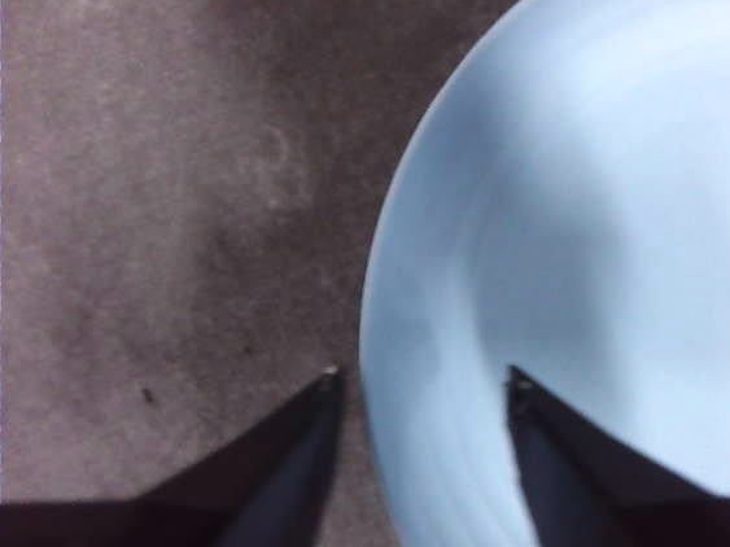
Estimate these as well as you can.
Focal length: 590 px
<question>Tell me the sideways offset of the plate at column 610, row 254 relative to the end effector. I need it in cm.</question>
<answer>Right 5.0 centimeters</answer>
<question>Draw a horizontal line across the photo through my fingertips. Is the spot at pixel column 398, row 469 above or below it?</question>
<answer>Below</answer>
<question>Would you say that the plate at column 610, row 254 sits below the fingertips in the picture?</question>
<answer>No</answer>
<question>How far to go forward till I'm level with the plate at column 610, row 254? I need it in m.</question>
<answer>0.034 meters</answer>
